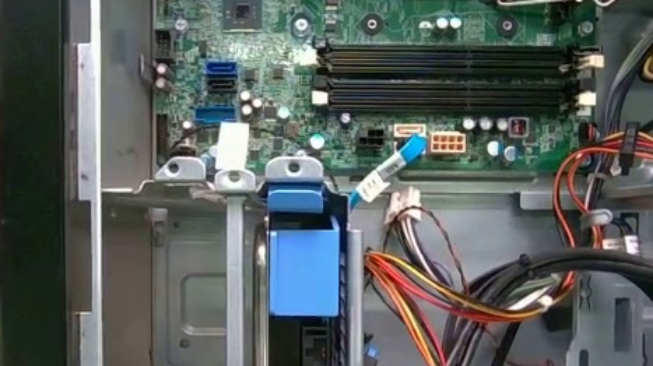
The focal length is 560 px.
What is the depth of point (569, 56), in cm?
29.3
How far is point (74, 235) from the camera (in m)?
0.16
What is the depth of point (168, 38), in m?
0.29
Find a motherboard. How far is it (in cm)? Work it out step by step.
Location: (336, 23)
Edge pixels: (154, 37), (596, 37)
Span in pixels = 596 − 154 = 442 px
Real span ≈ 24.2 cm
Distance from the camera = focal length × real span / span in pixels = 560 × 24.2 / 442 = 30.7 cm
